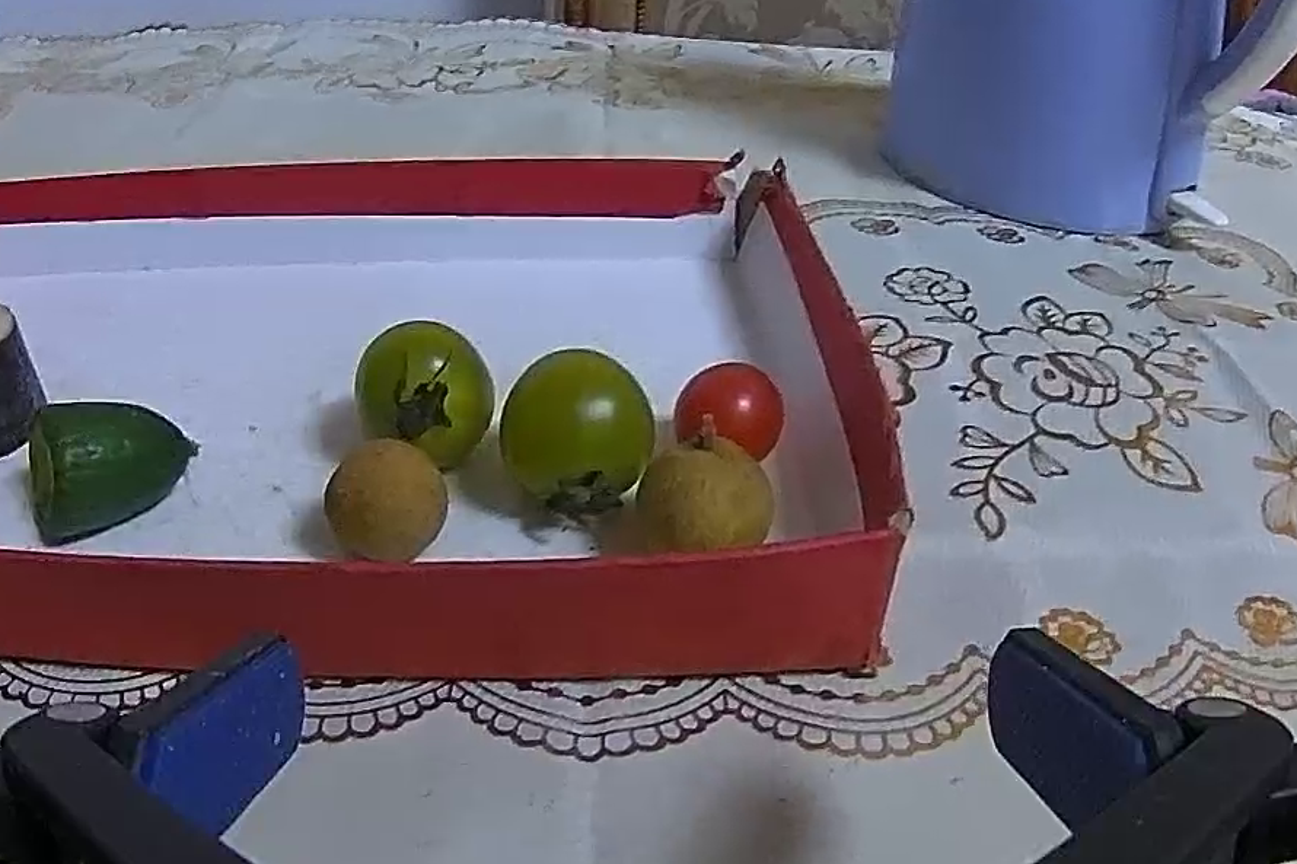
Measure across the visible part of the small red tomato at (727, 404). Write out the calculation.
Real size ~ 2.5 cm
Edge pixels: (680, 393), (784, 419)
Size in the image = sqrt((784 - 680)**2 + (419 - 393)**2) = 107 px
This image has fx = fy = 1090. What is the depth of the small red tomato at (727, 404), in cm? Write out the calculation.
Depth = focal length * real size / size in the image = 1090 * 2.5 / 107 = 25.5 cm
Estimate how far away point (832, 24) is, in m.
0.936
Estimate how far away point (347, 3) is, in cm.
92.9
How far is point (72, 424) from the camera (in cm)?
21.4
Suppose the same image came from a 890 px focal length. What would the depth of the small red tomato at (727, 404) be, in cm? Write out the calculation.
Depth = focal length * real size / size in the image = 890 * 2.5 / 107 = 20.8 cm
